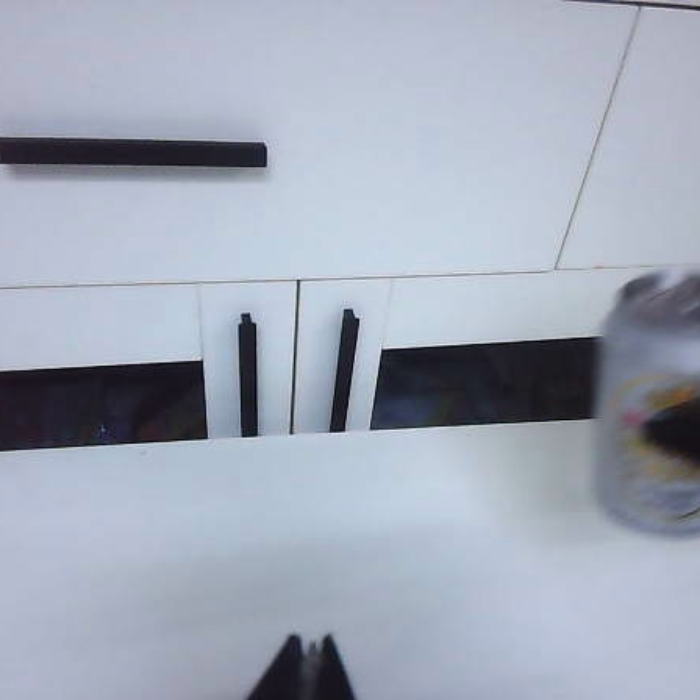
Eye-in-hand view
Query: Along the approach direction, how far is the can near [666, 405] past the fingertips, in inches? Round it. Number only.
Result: 7
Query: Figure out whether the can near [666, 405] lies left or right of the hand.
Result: right
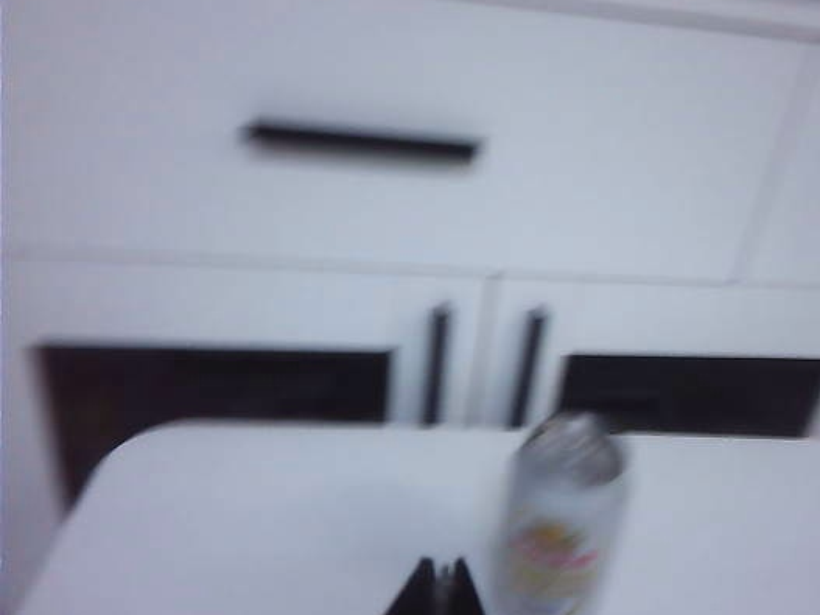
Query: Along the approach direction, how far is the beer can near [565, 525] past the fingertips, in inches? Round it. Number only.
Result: 7
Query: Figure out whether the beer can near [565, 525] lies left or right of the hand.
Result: right
